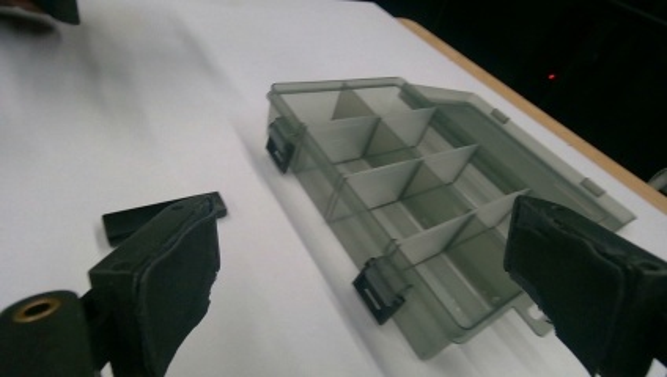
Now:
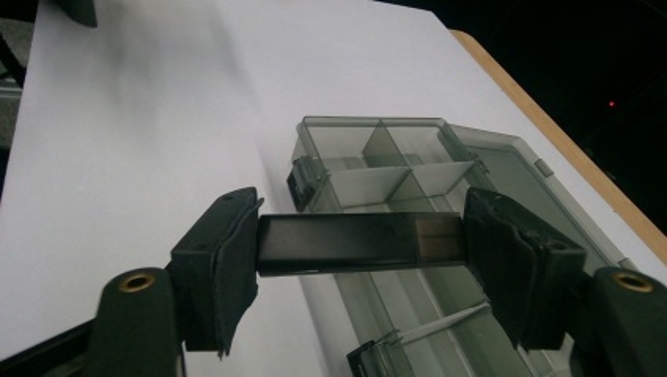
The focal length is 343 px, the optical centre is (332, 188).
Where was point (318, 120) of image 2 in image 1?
[286, 87]
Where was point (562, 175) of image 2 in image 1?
[517, 120]
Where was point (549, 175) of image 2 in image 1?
[506, 120]
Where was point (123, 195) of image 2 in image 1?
[110, 177]
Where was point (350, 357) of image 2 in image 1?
[355, 283]
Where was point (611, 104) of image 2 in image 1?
[551, 77]
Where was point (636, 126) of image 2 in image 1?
[579, 92]
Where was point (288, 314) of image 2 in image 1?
[290, 258]
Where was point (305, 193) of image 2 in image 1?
[286, 151]
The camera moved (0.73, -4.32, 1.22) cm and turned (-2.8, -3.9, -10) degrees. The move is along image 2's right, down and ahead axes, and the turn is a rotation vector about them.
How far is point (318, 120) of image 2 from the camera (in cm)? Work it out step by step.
In image 1: (286, 87)
Lens distortion: small
With the camera's turn undone = (286, 87) rotated by (2.8, 3.9, 10) degrees = (329, 65)
Disparity in y = 65 - 120 = -55 px
Pixels from centre = 65 - 188 = -123 px
Depth = (focal length * move down - pixels from centre * move ahead) / disparity = (343 * (-4.32) - (-123) * 1.22) / (-55) = (-1481.76 - (-150.06)) / (-55) = -1331.7 / (-55) = 24.2 cm
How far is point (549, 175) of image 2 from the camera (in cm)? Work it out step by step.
In image 1: (506, 120)
Lens distortion: small
With the camera's turn undone = (506, 120) rotated by (2.8, 3.9, 10) degrees = (549, 134)
Disparity in y = 134 - 175 = -41 px
Pixels from centre = 134 - 188 = -54 px
Depth = (focal length * move down - pixels from centre * move ahead) / disparity = (343 * (-4.32) - (-54) * 1.22) / (-41) = (-1481.76 - (-65.88)) / (-41) = -1415.88 / (-41) = 34.5 cm
